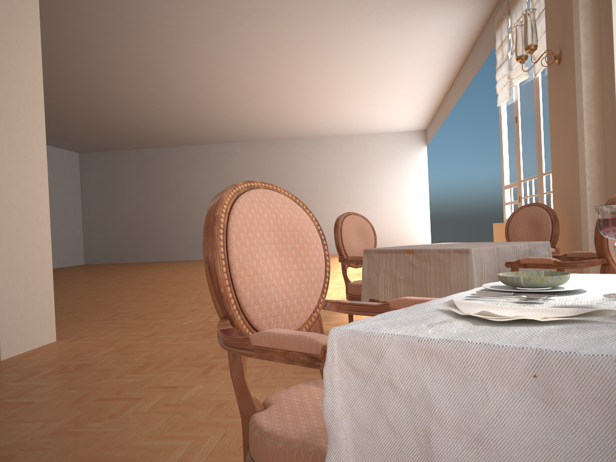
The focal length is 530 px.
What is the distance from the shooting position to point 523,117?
253 inches

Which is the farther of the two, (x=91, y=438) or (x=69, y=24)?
(x=69, y=24)

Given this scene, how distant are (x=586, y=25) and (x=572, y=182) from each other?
1.01 m

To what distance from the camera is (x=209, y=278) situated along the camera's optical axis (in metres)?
1.15

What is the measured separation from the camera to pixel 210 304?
6305mm

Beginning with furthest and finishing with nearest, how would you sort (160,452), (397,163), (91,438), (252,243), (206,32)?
(397,163)
(206,32)
(91,438)
(160,452)
(252,243)

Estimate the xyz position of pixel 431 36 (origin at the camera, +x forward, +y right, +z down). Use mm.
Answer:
(9035, 2084, -3396)

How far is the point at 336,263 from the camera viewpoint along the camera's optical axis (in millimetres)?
12880

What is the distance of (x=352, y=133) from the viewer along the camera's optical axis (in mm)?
17682

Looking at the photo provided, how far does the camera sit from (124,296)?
25.1 feet

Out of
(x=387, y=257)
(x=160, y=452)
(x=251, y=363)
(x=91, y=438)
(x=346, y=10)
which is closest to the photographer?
(x=160, y=452)

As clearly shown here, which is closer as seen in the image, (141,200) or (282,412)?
(282,412)

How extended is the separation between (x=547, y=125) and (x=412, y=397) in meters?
5.72

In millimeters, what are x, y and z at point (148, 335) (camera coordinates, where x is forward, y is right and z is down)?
(4409, -1315, 814)

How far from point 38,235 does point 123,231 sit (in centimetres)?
1543

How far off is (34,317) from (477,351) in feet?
14.0

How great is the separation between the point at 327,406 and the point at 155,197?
19008 mm

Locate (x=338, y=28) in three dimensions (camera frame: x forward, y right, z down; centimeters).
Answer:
(846, 48, -331)

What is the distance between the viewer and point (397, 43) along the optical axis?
9.25 meters

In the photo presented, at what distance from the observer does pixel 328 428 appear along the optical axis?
2.15 ft

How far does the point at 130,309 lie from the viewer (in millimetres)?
6148

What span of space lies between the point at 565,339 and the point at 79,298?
801 centimetres

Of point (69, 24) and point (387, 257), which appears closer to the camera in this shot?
point (387, 257)
